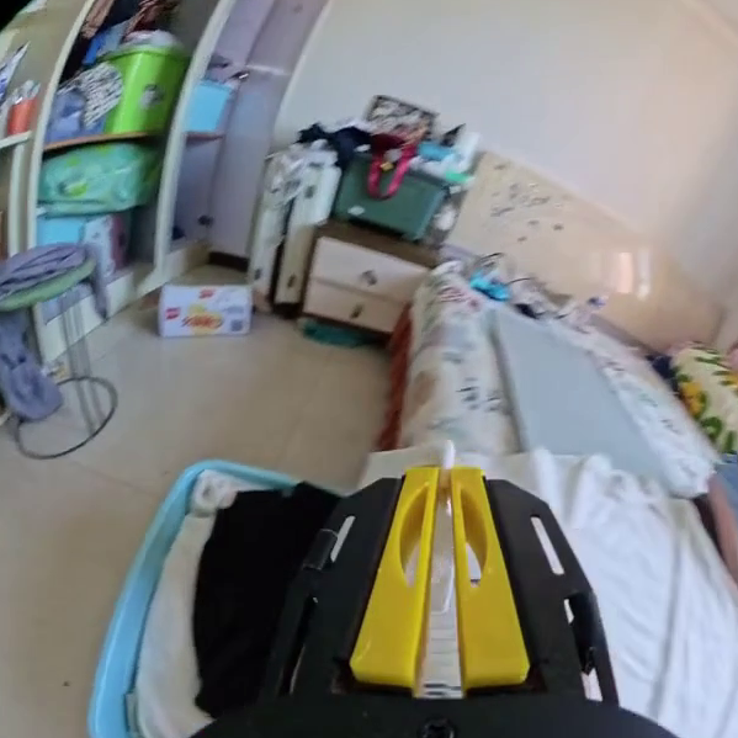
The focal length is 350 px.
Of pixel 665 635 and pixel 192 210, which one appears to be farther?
pixel 192 210

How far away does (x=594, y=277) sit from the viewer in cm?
162.3

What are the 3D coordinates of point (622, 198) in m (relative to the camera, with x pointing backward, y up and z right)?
(-1.432, 1.001, 1.241)

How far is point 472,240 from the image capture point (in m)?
1.645

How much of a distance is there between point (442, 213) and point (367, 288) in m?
0.533

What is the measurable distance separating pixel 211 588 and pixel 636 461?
2.691ft

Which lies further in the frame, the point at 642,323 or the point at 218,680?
the point at 642,323

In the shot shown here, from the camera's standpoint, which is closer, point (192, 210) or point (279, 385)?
point (279, 385)

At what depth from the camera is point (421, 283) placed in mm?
1310

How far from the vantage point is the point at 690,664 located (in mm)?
177

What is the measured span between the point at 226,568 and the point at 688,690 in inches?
24.70

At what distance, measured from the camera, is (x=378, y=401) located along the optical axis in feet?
4.115

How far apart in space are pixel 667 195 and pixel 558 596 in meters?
2.260

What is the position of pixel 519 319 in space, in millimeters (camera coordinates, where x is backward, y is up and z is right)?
(-1144, 191, 513)

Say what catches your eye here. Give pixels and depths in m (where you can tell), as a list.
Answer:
- stool [49, 287]
- blue basket [123, 622]
- shirt [638, 585]: 0.287 m

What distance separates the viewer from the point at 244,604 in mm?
371

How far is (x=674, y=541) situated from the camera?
0.366 m

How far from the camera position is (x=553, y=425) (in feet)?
1.905
